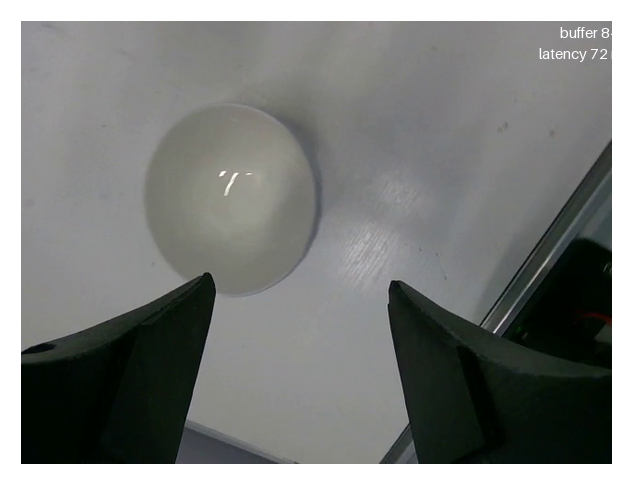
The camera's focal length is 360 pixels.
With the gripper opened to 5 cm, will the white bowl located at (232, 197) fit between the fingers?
nope

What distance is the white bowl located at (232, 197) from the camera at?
Roughly 28.1 cm from the viewpoint.

